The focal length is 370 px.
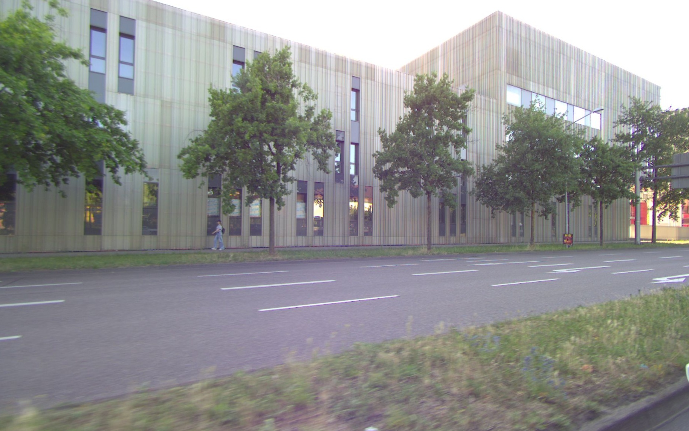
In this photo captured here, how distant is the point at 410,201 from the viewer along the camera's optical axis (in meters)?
30.4

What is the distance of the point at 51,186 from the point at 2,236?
3005 mm

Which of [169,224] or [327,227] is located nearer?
[169,224]

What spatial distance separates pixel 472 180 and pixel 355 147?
12.8m

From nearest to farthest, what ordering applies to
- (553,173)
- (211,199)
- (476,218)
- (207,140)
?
(207,140)
(211,199)
(553,173)
(476,218)

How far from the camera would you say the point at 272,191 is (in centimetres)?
1683

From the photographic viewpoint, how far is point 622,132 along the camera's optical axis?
133 feet

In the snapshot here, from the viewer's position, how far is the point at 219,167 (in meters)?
19.2

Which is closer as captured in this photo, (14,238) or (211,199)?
(14,238)

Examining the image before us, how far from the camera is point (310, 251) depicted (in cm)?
1771

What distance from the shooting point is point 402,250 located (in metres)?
20.0

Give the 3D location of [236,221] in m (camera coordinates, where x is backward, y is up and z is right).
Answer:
(-23.28, -0.37, -6.79)

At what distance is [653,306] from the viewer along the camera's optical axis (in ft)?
18.0

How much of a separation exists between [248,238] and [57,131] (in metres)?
12.6

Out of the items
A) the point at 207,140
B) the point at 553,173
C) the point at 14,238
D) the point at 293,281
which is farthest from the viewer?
the point at 553,173

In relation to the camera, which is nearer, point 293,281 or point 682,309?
point 682,309

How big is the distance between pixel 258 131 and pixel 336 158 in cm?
1200

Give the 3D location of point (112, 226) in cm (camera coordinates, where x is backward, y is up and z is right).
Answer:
(-1994, -57, -1246)

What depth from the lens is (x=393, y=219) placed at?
29.5m

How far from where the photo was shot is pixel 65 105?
12335mm

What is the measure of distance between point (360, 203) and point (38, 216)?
19011 millimetres

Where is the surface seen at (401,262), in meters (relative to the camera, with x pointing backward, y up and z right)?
(-14.92, -1.83, 2.30)

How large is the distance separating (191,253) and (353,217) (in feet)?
43.6
